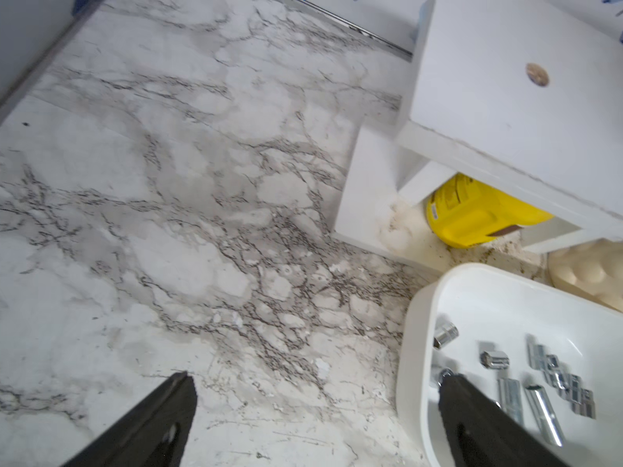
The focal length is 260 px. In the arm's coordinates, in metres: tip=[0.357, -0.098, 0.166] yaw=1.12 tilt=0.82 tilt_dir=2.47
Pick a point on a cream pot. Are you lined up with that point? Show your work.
Cream pot: at (602, 278)
Going straight down, the gripper lands at: (277, 354)
Gap right in the image ≈ 0.305 m
Gap up in the image ≈ 0.063 m
Image right, in the arm's axes = (cos(yaw), sin(yaw)) = (cos(1.12), sin(1.12)) = (0.436, 0.900)
Image up, in the arm's axes = (-sin(yaw), cos(yaw)) = (-0.900, 0.436)
Move = gap right × image right + gap up × image up = 0.305 × (0.436, 0.900) + 0.063 × (-0.900, 0.436) = (0.076, 0.302) m
Target = tip + move = (0.357, -0.098) + (0.076, 0.302) = (0.433, 0.204) m
Distance to move = √(0.076² + 0.302²) = 0.311 m
Lined up (within 0.02 m)? 0.311 ≥ 0.02, so no
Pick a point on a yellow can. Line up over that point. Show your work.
Yellow can: at (477, 214)
Going straight down, the gripper lands at: (277, 354)
Gap right in the image ≈ 0.158 m
Gap up in the image ≈ 0.108 m
Image right, in the arm's axes = (cos(yaw), sin(yaw)) = (cos(1.12), sin(1.12)) = (0.436, 0.900)
Image up, in the arm's axes = (-sin(yaw), cos(yaw)) = (-0.900, 0.436)
Move = gap right × image right + gap up × image up = 0.158 × (0.436, 0.900) + 0.108 × (-0.900, 0.436) = (-0.028, 0.189) m
Target = tip + move = (0.357, -0.098) + (-0.028, 0.189) = (0.329, 0.091) m
Distance to move = √((-0.028)² + 0.189²) = 0.191 m
Lined up before moving (within 0.02 m)? 0.191 ≥ 0.02, so no
